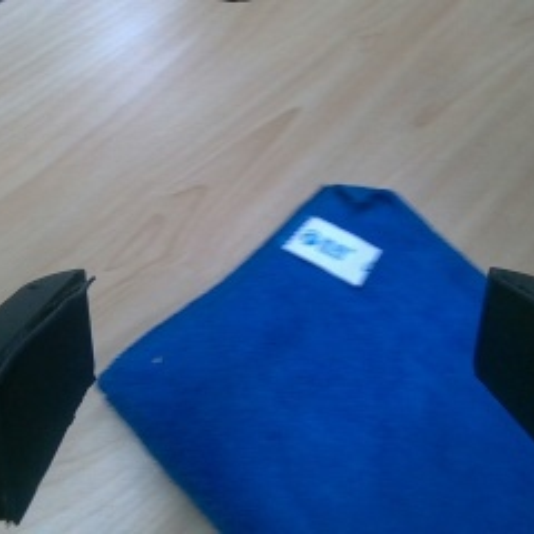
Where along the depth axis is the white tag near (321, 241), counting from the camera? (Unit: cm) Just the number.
21.2
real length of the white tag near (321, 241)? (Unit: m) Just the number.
0.034
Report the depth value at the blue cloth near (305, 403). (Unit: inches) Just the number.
7.2
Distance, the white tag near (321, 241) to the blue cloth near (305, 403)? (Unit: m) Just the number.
0.070
